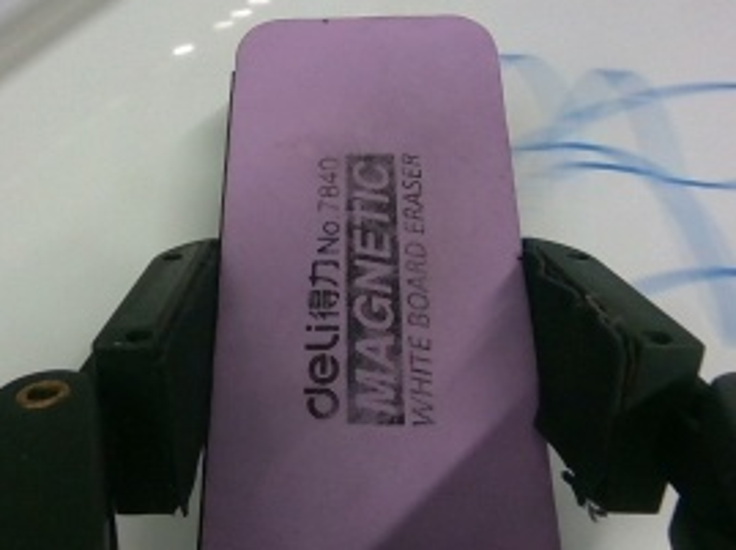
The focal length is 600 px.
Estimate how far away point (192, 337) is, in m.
0.078
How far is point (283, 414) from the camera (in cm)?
8.1
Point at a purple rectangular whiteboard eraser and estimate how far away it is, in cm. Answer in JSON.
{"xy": [378, 491], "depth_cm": 7.8}
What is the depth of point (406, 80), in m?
0.100
